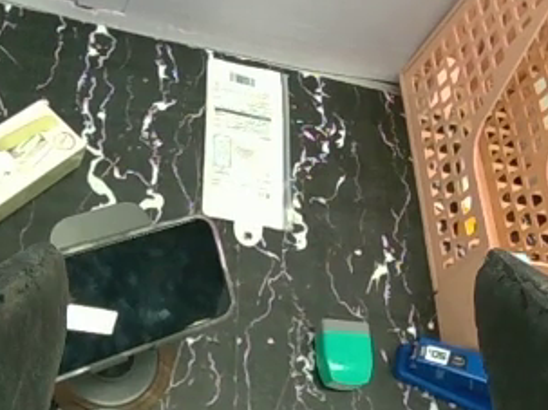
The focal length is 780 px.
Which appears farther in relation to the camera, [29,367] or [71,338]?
[71,338]

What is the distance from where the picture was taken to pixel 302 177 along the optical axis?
0.72 metres

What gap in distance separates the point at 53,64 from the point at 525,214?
0.46 metres

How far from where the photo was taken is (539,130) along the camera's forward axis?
0.74 metres

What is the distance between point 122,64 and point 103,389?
0.30 m

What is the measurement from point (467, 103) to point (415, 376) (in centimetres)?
24.9

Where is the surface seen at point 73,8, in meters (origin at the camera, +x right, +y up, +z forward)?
(-0.185, 0.183, 0.717)

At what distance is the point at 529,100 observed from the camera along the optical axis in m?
0.76

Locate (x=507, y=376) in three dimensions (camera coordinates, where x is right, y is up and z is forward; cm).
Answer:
(3.9, -2.8, 13.0)

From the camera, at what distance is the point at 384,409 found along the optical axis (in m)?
0.64

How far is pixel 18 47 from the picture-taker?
2.235 ft

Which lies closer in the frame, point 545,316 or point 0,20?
point 545,316

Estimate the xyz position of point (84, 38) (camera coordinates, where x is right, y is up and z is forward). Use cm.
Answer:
(-17.3, 15.2, 71.1)

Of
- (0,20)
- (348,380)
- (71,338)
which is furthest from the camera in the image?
(0,20)

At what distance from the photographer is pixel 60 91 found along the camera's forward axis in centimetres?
67.5

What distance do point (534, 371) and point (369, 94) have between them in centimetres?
70.9

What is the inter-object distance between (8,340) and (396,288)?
0.61 meters

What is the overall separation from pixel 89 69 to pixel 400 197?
31.5 cm

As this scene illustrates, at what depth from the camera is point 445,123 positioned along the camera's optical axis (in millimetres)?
745

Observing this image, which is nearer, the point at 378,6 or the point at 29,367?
the point at 29,367

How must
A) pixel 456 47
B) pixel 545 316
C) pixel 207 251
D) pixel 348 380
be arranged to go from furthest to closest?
1. pixel 456 47
2. pixel 348 380
3. pixel 207 251
4. pixel 545 316

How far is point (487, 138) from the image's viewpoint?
811 millimetres

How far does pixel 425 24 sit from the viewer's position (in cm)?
76.5
